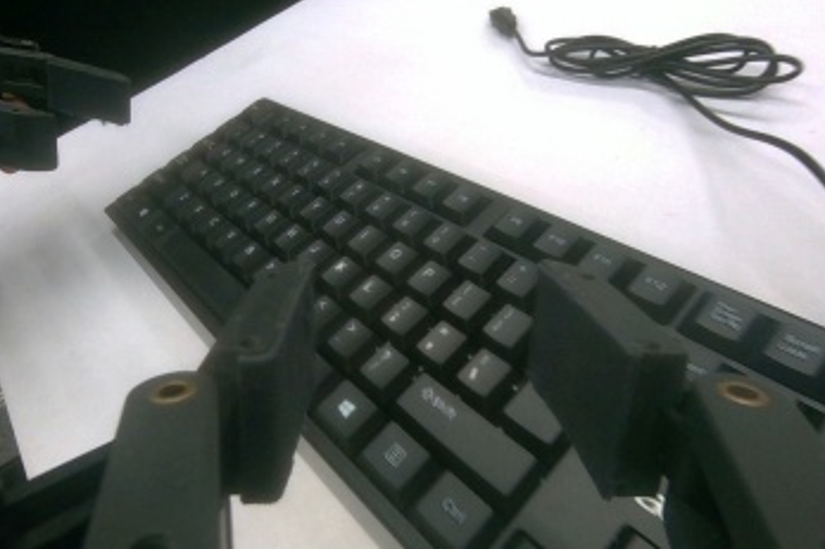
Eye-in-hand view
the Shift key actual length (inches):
2
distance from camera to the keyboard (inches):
6
